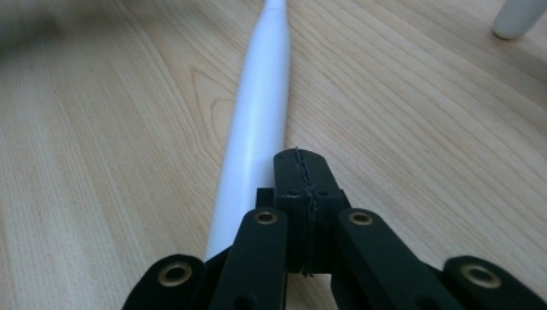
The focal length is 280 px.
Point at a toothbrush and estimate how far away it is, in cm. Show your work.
Pixel: (257, 131)
Opposite edges: (231, 127), (283, 137)
Apparent span = √((283 − 231)² + (137 − 127)²) = 53 px
Actual span ≈ 2.4 cm
Distance from the camera = focal length × actual span ÷ apparent span = 280 × 2.4 ÷ 53 = 12.7 cm
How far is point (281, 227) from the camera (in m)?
0.066
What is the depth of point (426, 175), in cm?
12.2
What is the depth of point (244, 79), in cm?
13.7
